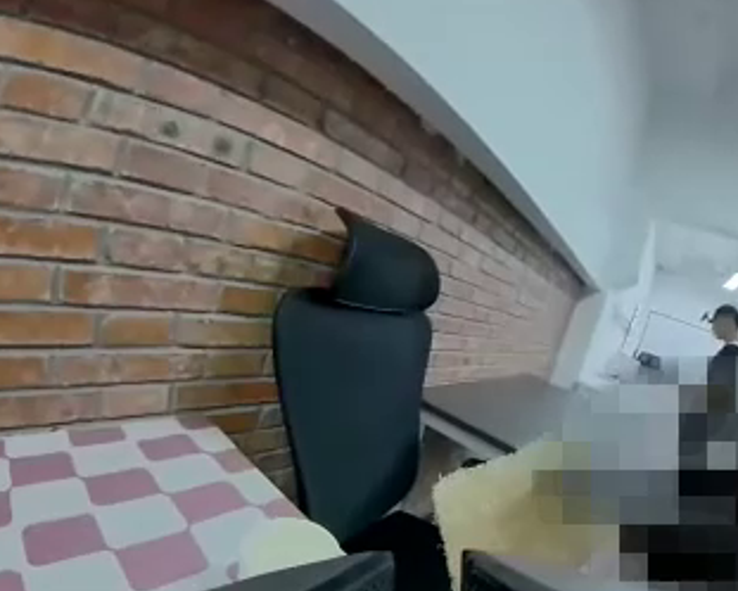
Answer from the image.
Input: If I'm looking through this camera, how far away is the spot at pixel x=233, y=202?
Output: ~61.4 centimeters
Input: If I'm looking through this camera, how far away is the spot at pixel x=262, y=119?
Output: ~61.3 centimeters
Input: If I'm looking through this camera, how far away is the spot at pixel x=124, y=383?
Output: ~52.5 centimeters
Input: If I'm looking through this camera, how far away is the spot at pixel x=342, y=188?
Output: ~76.8 centimeters
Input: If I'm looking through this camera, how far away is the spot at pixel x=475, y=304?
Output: ~129.2 centimeters
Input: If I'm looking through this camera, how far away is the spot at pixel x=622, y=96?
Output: ~162.5 centimeters
